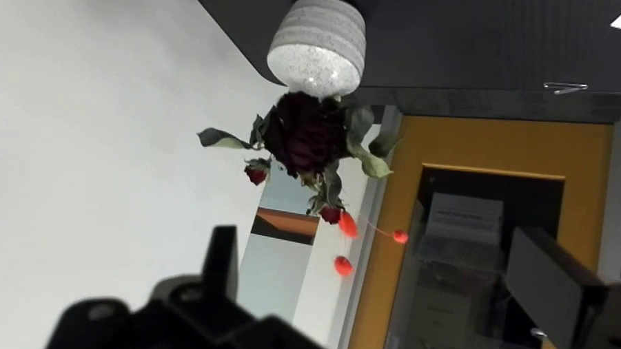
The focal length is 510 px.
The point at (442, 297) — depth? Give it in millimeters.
2224 mm
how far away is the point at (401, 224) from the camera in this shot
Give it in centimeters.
227.5 cm
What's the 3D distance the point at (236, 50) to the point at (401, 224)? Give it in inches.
67.9 in
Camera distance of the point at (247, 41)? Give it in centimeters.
47.3 cm
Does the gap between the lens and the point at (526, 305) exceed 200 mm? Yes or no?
no
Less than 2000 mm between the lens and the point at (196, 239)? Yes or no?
yes
